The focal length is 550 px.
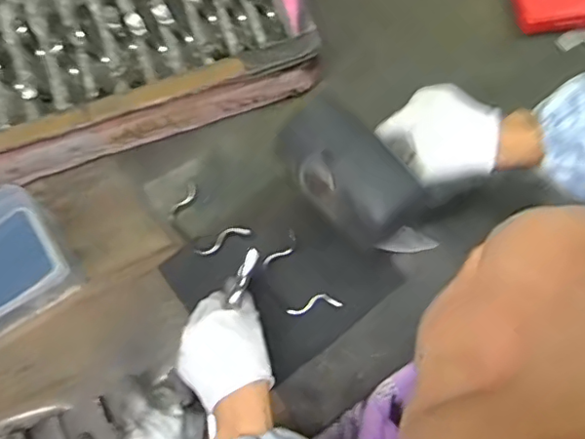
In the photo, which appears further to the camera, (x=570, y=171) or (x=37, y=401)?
(x=37, y=401)

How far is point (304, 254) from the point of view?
0.596 metres

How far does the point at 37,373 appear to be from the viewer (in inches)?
22.82

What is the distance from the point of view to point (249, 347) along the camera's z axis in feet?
1.556

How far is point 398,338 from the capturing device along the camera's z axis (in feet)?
1.905

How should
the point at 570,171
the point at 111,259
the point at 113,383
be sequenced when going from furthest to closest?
the point at 111,259
the point at 113,383
the point at 570,171

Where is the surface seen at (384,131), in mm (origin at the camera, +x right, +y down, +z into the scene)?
(80, -76, 476)

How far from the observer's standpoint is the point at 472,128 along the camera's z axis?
1.531 ft

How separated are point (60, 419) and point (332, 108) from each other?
405 millimetres

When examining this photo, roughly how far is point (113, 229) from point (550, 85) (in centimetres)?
57.0

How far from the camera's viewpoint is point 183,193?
62.6 centimetres

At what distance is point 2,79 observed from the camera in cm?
64.7

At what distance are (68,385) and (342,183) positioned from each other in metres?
0.375

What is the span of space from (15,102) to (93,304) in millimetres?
248

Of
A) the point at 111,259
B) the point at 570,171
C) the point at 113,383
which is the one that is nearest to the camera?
the point at 570,171

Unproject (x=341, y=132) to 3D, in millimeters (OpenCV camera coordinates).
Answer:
(36, -64, 403)

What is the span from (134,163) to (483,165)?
1.280ft

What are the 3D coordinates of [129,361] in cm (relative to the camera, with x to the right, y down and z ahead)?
(-16.9, 14.7, 56.9)

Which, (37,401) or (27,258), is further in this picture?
(27,258)

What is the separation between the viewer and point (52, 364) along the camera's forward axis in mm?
583

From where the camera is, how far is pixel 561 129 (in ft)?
1.424

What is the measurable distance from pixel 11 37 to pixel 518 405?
2.281 ft
